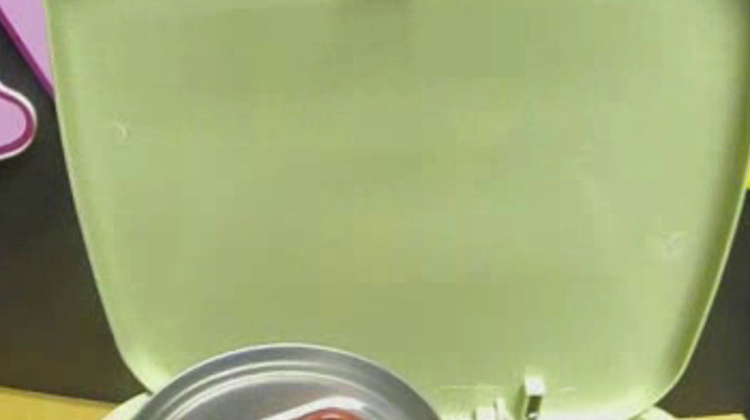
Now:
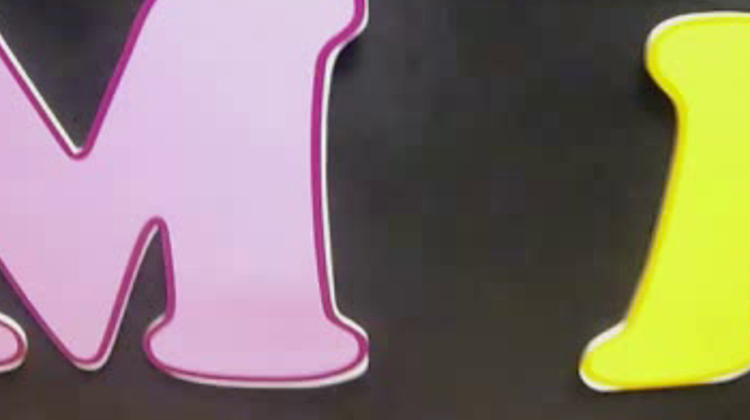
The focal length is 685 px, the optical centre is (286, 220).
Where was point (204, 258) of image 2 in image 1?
hidden
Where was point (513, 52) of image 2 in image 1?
out of view
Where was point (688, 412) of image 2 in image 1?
out of view
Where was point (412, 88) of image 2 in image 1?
out of view
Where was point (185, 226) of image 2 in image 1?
out of view
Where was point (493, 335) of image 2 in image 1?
hidden
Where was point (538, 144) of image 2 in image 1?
out of view
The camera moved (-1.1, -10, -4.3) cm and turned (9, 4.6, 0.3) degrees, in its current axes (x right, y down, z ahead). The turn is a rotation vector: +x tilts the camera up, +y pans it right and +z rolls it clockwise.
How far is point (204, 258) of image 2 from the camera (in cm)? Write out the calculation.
In image 1: hidden, so can't triangulate
Depth ≈ 42.1 cm
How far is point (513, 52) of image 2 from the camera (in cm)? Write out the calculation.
In image 1: out of view, so can't triangulate
Depth ≈ 36.3 cm
